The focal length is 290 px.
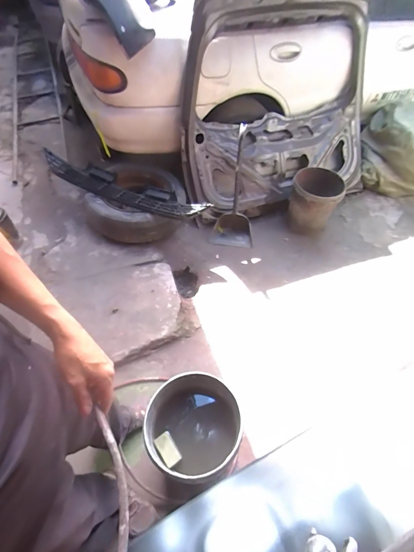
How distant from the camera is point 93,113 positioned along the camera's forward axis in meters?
1.684

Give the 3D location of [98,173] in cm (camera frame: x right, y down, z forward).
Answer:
(-63.0, -59.5, 174.2)

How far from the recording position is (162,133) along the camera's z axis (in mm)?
1718

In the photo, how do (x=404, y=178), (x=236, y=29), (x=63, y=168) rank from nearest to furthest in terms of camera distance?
1. (x=236, y=29)
2. (x=63, y=168)
3. (x=404, y=178)

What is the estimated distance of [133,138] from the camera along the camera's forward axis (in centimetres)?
177.1

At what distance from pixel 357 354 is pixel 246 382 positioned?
59.3 centimetres

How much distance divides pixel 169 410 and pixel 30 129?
244.1cm

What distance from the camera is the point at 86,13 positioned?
137.9 centimetres

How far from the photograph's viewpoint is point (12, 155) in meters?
2.136

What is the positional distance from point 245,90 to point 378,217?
1.158m

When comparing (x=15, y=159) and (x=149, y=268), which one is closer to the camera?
(x=149, y=268)

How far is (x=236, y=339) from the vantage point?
165.1 centimetres

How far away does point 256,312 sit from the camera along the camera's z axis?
1634 mm

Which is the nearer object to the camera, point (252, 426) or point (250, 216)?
point (252, 426)

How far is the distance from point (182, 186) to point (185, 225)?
0.247 m

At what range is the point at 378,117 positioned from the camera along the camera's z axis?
2.105m

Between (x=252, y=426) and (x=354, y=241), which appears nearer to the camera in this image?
(x=252, y=426)

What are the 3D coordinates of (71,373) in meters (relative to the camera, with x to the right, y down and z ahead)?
(-0.196, 0.142, 0.423)

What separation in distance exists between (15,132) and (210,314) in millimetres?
2108

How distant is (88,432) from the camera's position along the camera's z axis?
24.42 inches

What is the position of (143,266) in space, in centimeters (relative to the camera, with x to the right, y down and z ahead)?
(-35.0, -4.7, 163.5)

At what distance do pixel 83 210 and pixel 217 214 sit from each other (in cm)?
79.1

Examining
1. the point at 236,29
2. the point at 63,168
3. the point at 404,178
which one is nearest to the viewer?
the point at 236,29
